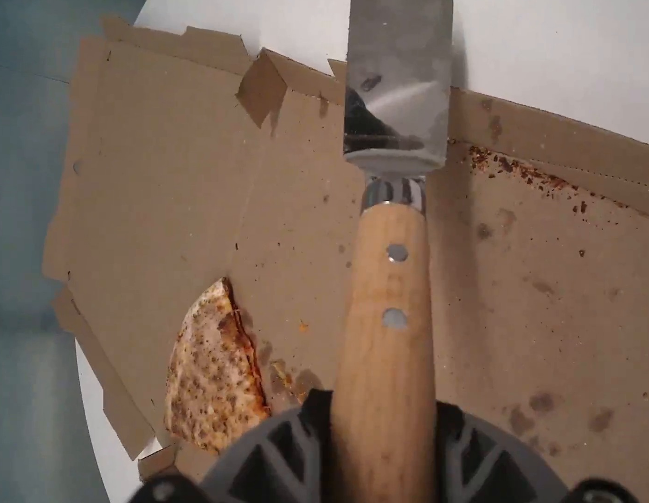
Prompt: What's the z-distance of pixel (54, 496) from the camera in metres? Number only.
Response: 0.736

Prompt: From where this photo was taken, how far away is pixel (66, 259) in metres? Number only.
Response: 0.768

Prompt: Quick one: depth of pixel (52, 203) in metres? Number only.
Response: 0.832

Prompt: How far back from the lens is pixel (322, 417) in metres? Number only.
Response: 0.109

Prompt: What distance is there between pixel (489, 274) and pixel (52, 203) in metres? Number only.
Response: 0.839

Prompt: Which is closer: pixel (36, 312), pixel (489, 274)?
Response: pixel (489, 274)

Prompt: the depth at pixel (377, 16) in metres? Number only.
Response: 0.232

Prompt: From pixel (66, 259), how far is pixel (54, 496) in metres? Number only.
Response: 0.414

